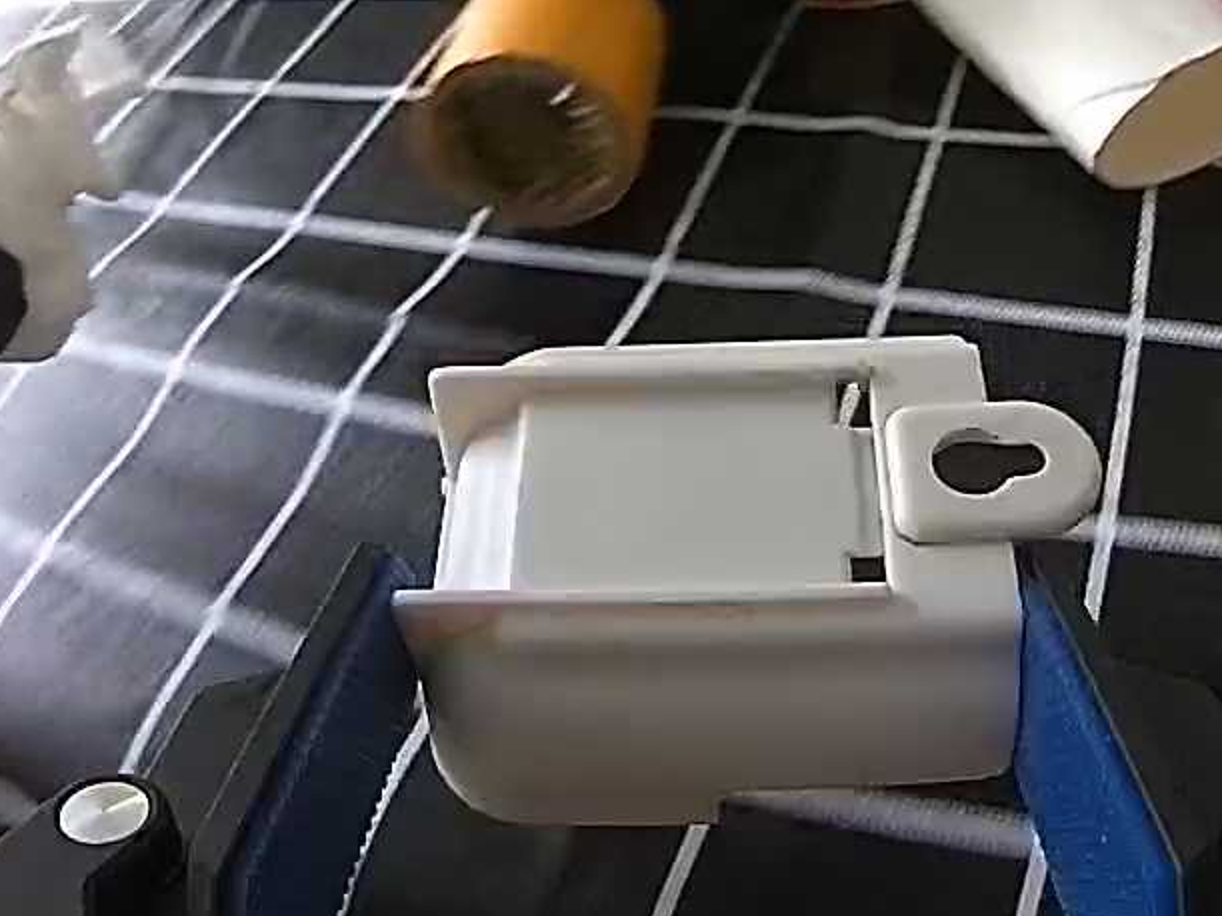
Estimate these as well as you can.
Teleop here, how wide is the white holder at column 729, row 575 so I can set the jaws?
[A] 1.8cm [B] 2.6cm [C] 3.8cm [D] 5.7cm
D
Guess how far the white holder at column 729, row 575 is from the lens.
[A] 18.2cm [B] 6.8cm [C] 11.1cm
C
